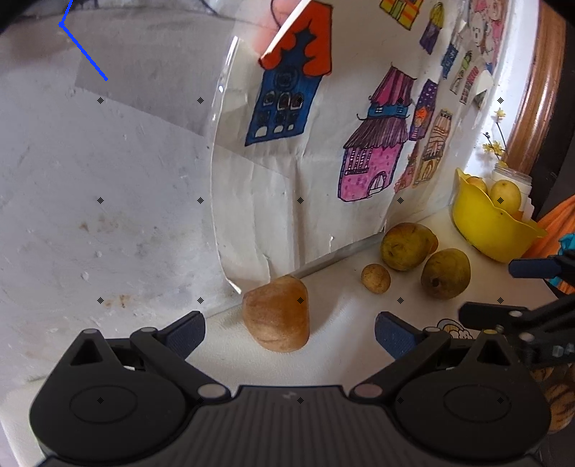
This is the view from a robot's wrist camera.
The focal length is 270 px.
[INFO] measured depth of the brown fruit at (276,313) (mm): 145
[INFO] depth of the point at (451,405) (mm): 46
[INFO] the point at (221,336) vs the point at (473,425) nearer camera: point at (473,425)
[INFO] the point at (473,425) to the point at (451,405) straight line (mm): 9
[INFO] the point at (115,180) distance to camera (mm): 89
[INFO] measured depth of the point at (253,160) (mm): 126
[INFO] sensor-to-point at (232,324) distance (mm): 175
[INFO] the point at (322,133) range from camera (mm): 144
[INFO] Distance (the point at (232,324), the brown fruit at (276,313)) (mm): 46
